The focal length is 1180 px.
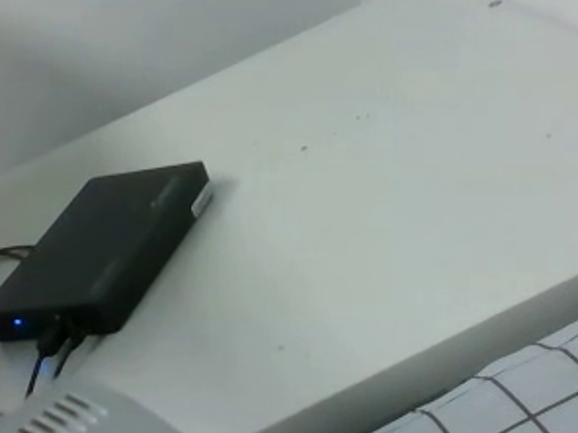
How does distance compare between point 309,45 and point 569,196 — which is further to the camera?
point 309,45

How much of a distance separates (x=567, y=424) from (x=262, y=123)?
0.51m

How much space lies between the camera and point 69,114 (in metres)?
1.31

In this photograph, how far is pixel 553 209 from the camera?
30.35 inches

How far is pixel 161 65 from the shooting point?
52.41 inches

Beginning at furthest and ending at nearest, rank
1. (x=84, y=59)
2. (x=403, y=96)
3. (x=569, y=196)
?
1. (x=84, y=59)
2. (x=403, y=96)
3. (x=569, y=196)

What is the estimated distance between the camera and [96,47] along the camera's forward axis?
129.3 cm

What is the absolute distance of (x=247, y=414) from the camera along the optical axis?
0.68m

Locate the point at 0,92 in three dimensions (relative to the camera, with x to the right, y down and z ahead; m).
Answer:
(-0.312, -0.135, 1.270)

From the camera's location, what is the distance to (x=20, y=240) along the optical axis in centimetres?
100.3

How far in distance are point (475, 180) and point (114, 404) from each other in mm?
667

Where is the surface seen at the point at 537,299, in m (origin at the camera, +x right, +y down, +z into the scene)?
(0.145, 0.049, 0.698)

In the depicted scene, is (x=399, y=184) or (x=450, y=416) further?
(x=399, y=184)

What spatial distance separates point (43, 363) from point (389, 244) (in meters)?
0.25

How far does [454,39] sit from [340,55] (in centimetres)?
11.4

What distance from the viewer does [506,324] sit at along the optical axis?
0.70 meters

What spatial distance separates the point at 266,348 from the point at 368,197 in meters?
0.17

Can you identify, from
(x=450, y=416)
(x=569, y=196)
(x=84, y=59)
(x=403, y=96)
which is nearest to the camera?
(x=450, y=416)

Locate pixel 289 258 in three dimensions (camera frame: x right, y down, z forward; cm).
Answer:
(0.1, 2.9, 82.2)

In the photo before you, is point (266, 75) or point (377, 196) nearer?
point (377, 196)

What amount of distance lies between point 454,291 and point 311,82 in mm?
395

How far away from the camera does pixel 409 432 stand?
61.4 centimetres

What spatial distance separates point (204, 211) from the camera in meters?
0.93
